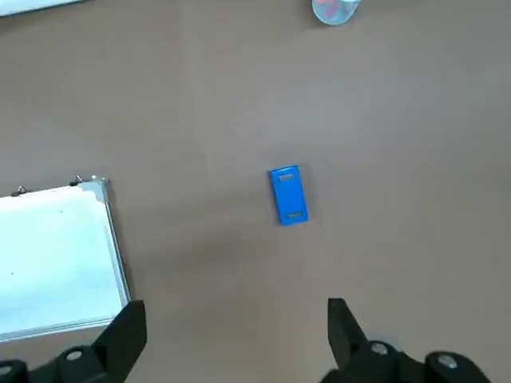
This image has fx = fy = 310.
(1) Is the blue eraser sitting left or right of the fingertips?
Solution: right
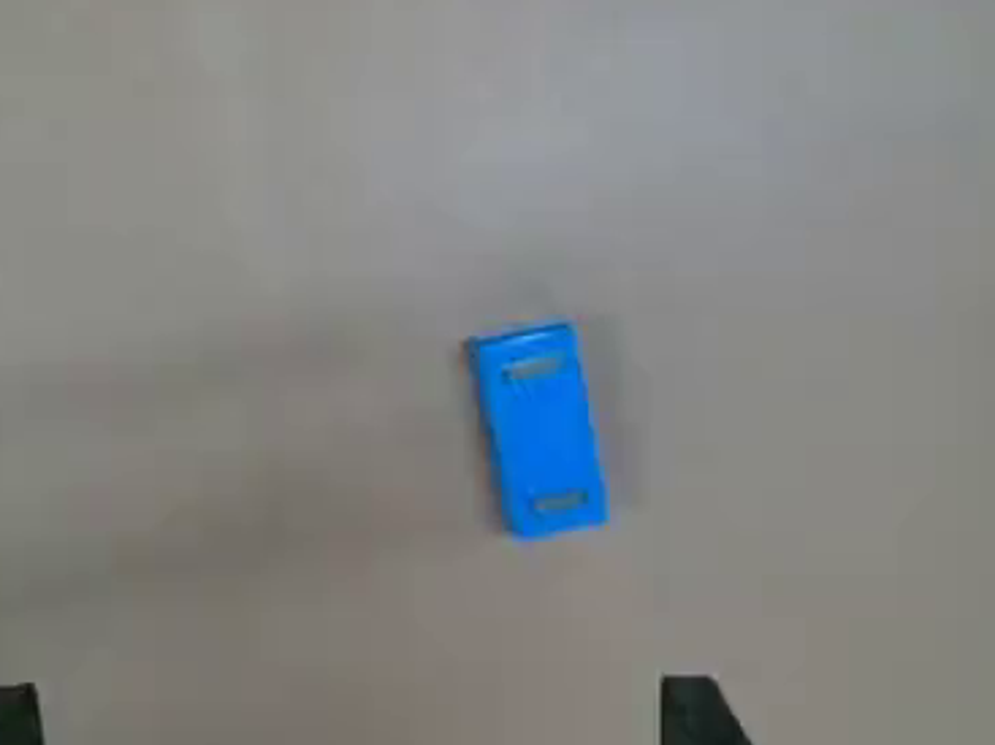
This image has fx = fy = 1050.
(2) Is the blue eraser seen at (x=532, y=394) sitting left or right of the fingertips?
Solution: right
